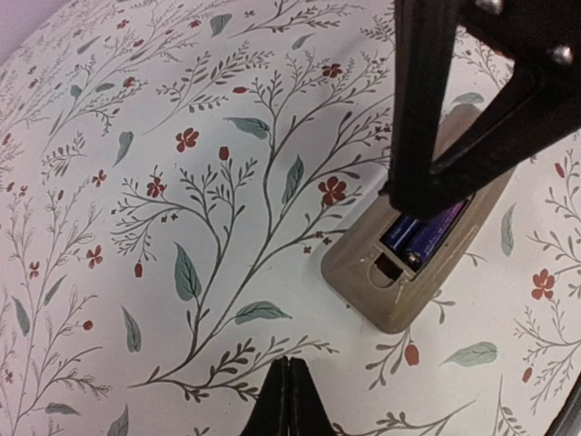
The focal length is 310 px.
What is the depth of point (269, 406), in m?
0.066
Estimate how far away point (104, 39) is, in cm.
24.7
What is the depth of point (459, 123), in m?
0.143
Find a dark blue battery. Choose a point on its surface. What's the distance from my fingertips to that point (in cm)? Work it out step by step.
Where the fingertips would meet: pixel (288, 370), depth ≈ 9.4 cm
Dark blue battery: pixel (406, 226), depth ≈ 12.8 cm
Ahead = object depth - fingertip depth = 12.8 - 9.4 = 3.4 cm
Right of the fingertips ≈ 5.1 cm
Down from the fingertips ≈ -4.6 cm
Distance = √(ahead² + right² + down²) = √(3.4² + 5.1² + (-4.6)²) = 7.7 cm
